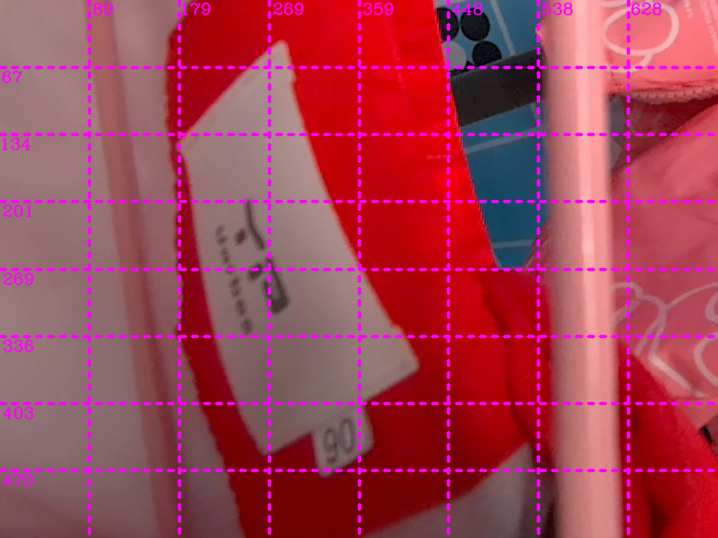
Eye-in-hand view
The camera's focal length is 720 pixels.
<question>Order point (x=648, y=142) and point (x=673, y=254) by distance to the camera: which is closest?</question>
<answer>Point (x=673, y=254)</answer>
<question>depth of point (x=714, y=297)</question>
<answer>17.8 cm</answer>
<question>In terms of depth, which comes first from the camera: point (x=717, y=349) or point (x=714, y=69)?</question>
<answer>Point (x=717, y=349)</answer>
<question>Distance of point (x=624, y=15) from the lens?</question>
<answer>21.5 cm</answer>
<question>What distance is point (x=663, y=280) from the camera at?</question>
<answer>19.5 cm</answer>
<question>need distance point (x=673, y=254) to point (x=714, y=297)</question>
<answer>2.3 cm</answer>
